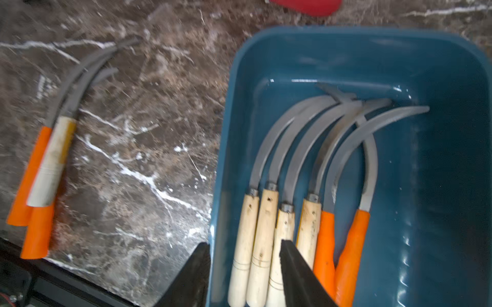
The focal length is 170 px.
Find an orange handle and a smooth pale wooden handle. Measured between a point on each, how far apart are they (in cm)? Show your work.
Orange handle: at (349, 261), depth: about 20.4 cm
Smooth pale wooden handle: at (265, 226), depth: about 21.2 cm
Offset across the image: about 10.5 cm
Depth offset = 21.2 - 20.4 = 0.8 cm
Straight-line distance = sqrt(offset across the image^2 + depth offset^2) = sqrt(10.5^2 + 0.8^2) = 10.5 cm
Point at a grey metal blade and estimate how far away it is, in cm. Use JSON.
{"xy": [398, 113], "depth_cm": 20.9}
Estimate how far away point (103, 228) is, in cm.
26.4
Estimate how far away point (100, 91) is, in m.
0.284
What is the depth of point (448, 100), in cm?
18.6
